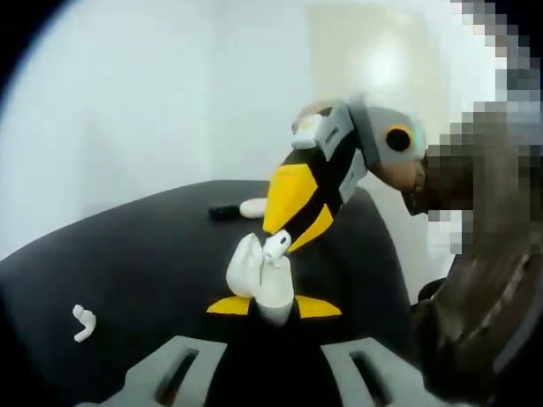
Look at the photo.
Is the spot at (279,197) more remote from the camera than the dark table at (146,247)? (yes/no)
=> No
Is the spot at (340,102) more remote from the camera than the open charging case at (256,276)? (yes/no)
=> Yes
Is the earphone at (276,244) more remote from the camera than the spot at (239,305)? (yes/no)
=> Yes
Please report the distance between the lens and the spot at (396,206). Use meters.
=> 0.620 m
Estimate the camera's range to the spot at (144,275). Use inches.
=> 5.8 in
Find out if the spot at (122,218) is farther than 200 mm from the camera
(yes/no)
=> Yes
